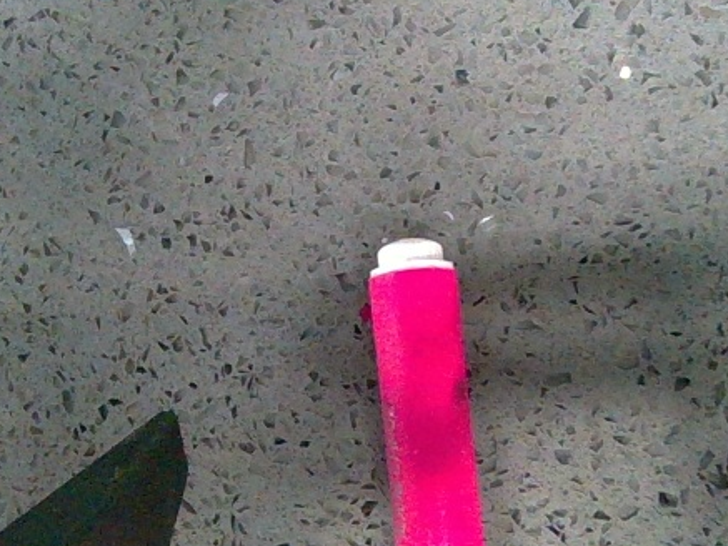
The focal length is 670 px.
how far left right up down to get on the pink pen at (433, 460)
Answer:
Move 0.1 centimetres to the left and 0.9 centimetres down.
